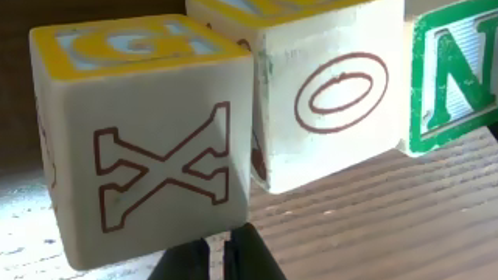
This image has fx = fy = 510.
Query: Compute the displacement from the fingertips to the pale cube at x=142, y=78 in the end-effector frame.
Result: 0.9 centimetres left; 4.1 centimetres up; 1.0 centimetres back.
